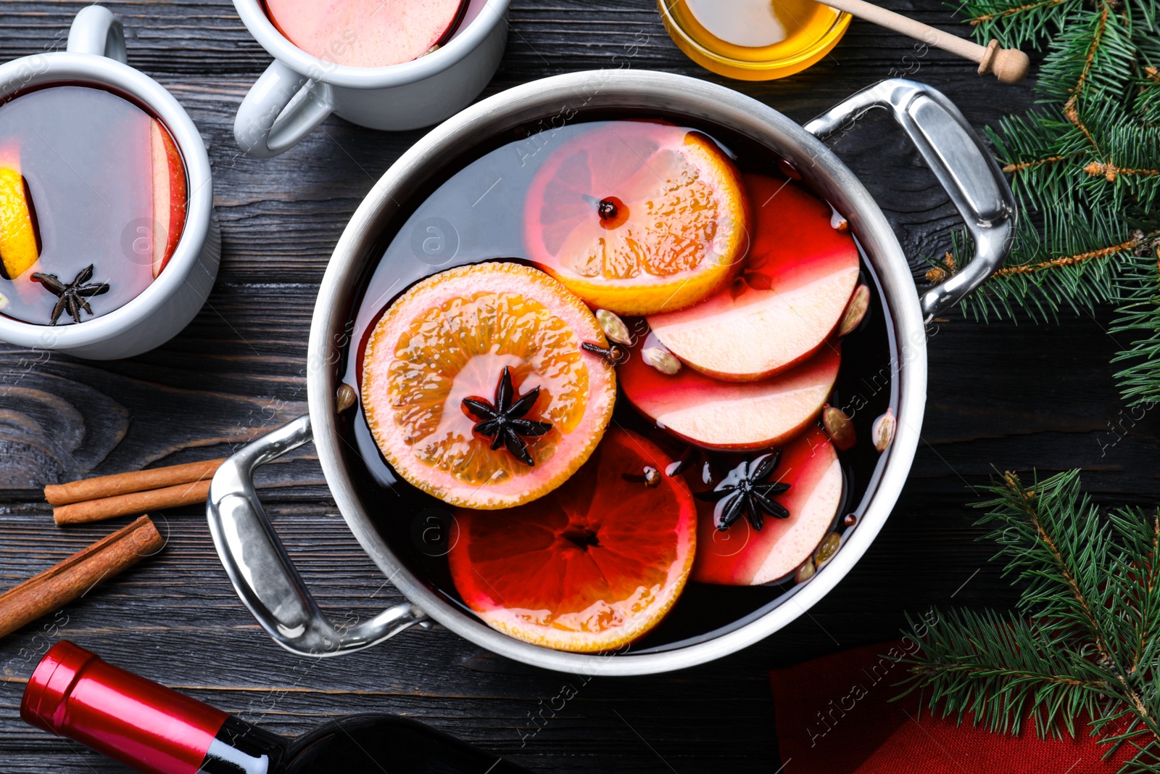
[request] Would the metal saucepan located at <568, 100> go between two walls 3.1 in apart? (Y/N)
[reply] N.
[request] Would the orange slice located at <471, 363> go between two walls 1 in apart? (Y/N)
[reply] N.
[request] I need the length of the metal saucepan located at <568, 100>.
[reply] About 10.1 in.
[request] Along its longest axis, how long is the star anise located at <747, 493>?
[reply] 1.1 in, roughly.
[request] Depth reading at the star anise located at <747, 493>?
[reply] Maybe 12.0 in.
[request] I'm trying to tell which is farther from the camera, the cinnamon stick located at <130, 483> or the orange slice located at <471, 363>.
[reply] The cinnamon stick is more distant.
